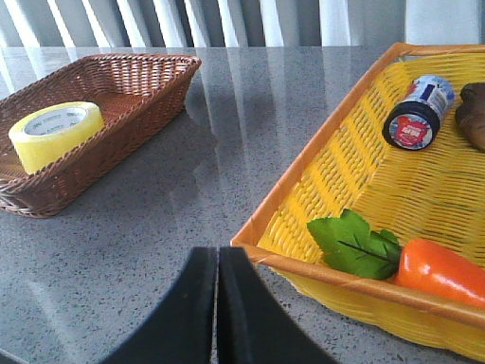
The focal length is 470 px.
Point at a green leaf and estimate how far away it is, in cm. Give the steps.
Position in the image: (355, 249)
Edge pixels: (311, 221), (396, 269)
Size in pixels = sqrt((396 - 311)**2 + (269 - 221)**2) = 98 px
True size ~ 6.7 cm
Depth = focal length * true size / size in pixels = 470 * 6.7 / 98 = 32.1 cm
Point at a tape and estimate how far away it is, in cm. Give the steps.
Position in the image: (47, 133)
Edge pixels: (16, 152), (96, 105)
Size in pixels = sqrt((96 - 16)**2 + (152 - 105)**2) = 93 px
True size ~ 11.3 cm
Depth = focal length * true size / size in pixels = 470 * 11.3 / 93 = 57.1 cm
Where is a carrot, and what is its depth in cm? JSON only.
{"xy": [431, 268], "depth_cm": 29.0}
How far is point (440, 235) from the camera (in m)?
0.375
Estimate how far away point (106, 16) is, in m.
1.059
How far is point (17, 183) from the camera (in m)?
0.466
